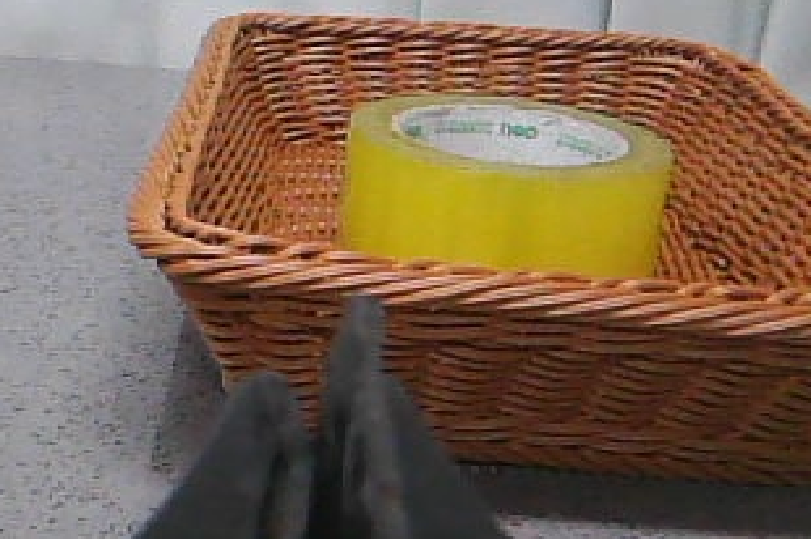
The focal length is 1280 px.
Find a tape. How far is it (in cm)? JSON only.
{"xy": [490, 181], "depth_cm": 39.5}
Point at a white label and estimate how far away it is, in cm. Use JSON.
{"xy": [482, 132], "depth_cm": 48.3}
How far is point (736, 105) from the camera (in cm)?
54.9
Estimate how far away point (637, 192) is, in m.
0.409
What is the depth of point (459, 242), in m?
0.403
